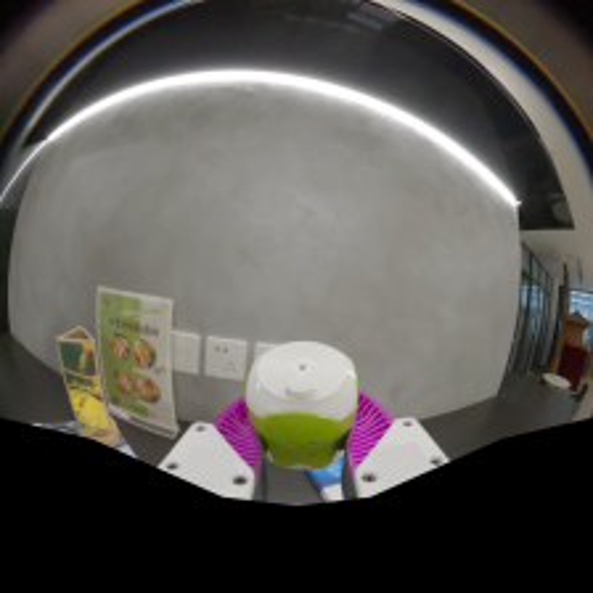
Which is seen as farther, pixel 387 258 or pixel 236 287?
pixel 387 258

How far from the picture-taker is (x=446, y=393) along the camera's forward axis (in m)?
0.59

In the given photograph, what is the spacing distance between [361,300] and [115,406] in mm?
658

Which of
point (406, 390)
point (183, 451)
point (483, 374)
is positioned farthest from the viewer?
point (483, 374)

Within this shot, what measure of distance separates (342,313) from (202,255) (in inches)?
12.75

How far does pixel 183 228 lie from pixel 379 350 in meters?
0.53

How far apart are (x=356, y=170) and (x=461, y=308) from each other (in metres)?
0.51

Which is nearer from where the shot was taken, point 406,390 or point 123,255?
point 123,255

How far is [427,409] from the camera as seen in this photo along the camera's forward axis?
0.58 m

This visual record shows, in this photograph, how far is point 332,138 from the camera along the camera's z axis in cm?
47.2

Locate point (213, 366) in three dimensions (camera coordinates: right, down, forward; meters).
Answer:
(-0.178, 0.150, 0.453)

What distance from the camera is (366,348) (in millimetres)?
520

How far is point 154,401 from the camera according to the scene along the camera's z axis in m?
0.39

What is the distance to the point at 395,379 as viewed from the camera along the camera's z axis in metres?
0.54

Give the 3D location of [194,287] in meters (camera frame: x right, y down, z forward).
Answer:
(-0.209, -0.018, 0.442)

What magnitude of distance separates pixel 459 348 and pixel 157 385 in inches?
32.54

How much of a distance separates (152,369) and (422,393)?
70.2 cm

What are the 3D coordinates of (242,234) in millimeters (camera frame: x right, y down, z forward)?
(-112, -126, 454)

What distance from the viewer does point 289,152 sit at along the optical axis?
458mm

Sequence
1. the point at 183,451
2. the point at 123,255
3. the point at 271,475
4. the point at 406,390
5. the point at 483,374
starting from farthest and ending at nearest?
1. the point at 483,374
2. the point at 406,390
3. the point at 123,255
4. the point at 271,475
5. the point at 183,451

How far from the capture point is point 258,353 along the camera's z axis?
18.41 inches

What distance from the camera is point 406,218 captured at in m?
0.52
